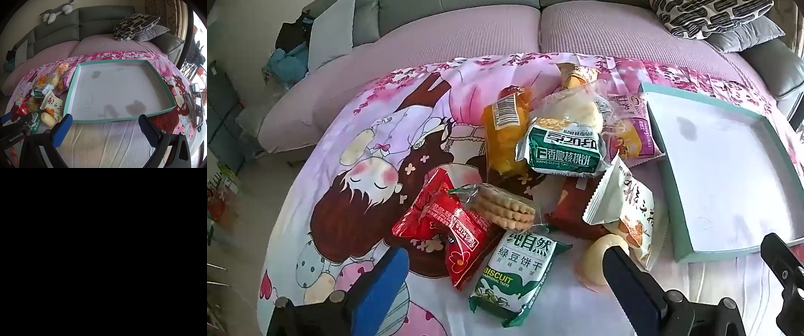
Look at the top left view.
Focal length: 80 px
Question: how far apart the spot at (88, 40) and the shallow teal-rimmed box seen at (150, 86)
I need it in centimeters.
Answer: Approximately 63.8 centimeters.

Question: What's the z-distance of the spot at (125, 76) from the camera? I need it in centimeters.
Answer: I'd estimate 27.1 centimeters.

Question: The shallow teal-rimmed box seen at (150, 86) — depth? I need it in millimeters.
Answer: About 236 millimeters from the camera.

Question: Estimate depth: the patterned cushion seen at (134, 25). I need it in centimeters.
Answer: Roughly 40.8 centimeters.

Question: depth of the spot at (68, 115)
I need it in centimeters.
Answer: The spot at (68, 115) sits about 9.4 centimeters away.

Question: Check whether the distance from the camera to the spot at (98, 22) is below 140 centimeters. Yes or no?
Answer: Yes

